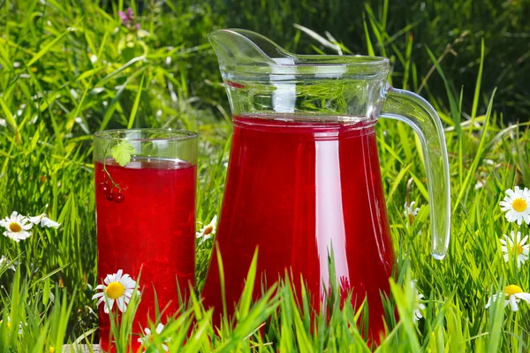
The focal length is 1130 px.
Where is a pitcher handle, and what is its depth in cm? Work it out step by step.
Pixel: (432, 159)
Opposite edges: (409, 92), (444, 256)
Apparent size = √((444 - 409)² + (256 - 92)²) = 168 px
True size ≈ 10.9 cm
Depth = focal length × true size / apparent size = 1130 × 10.9 / 168 = 73.3 cm
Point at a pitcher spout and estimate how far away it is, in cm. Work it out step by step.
Pixel: (246, 49)
Opposite edges: (210, 42), (295, 58)
Apparent size = √((295 - 210)² + (58 - 42)²) = 86 px
True size ≈ 5.6 cm
Depth = focal length × true size / apparent size = 1130 × 5.6 / 86 = 73.6 cm
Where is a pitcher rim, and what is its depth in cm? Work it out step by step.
Pixel: (306, 56)
Opposite edges: (208, 37), (388, 69)
Apparent size = √((388 - 208)² + (69 - 37)²) = 183 px
True size ≈ 12.0 cm
Depth = focal length × true size / apparent size = 1130 × 12.0 / 183 = 74.1 cm
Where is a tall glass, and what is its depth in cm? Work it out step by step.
Pixel: (143, 222)
Opposite edges: (136, 348), (150, 129)
Apparent size = √((150 - 136)² + (348 - 129)²) = 219 px
True size ≈ 14.3 cm
Depth = focal length × true size / apparent size = 1130 × 14.3 / 219 = 73.8 cm
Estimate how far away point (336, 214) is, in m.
0.697
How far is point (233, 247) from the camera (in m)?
0.711
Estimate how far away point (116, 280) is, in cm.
71.9
